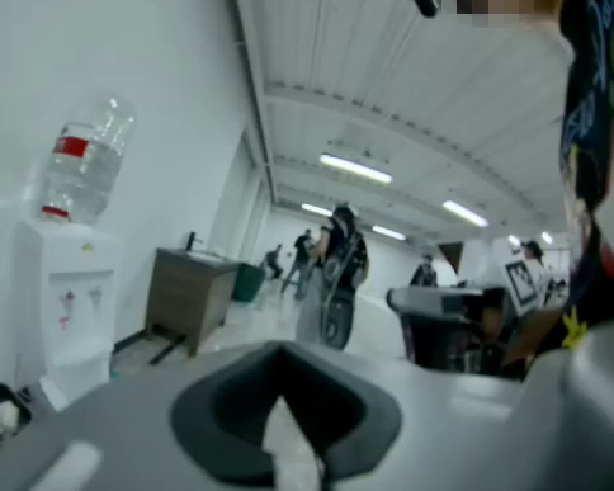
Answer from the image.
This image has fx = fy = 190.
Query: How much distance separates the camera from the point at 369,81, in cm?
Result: 166.5 cm
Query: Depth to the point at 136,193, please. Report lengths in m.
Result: 0.807 m
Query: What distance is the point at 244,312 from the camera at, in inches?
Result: 94.9 in
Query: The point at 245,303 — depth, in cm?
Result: 278.7 cm
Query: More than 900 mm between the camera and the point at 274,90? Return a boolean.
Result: true
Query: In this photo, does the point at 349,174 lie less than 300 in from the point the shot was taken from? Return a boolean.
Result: true
